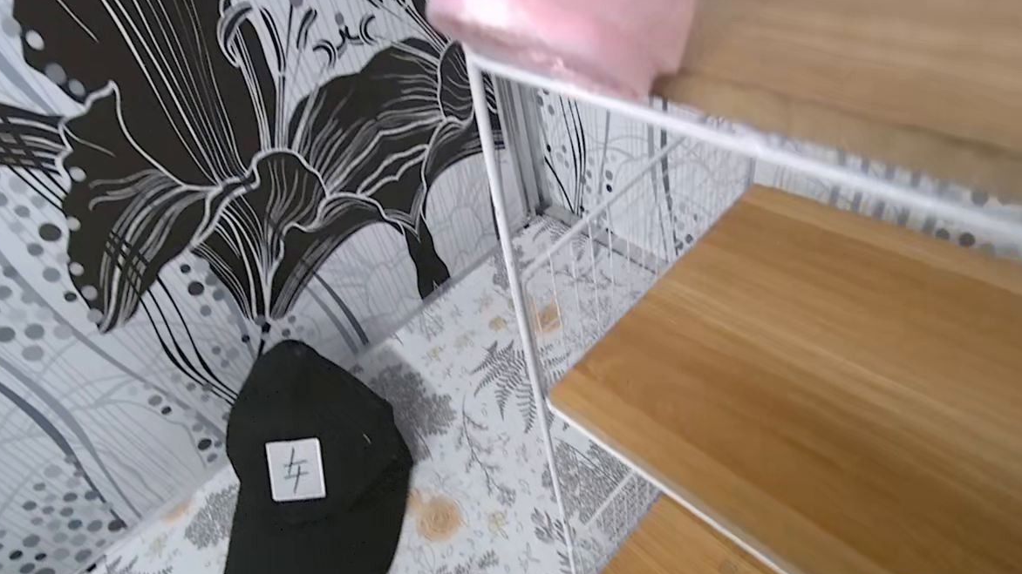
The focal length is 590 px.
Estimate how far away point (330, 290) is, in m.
0.69
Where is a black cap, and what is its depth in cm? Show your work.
Location: (313, 530)
Edge pixels: (239, 479), (408, 482)
Apparent span = sqrt((408 - 239)**2 + (482 - 479)**2) = 169 px
Actual span ~ 15.3 cm
Distance = focal length * actual span / apparent span = 590 * 15.3 / 169 = 53.4 cm
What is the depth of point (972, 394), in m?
0.24
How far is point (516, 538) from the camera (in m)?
0.50
